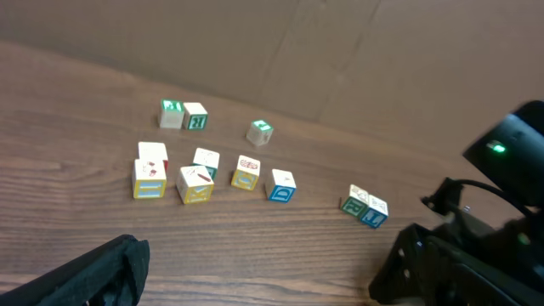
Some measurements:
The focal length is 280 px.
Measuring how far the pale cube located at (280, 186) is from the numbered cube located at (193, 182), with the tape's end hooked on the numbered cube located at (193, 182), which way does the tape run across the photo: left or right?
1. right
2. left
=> 1
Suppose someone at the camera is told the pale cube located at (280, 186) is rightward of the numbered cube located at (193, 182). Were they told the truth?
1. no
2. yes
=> 2
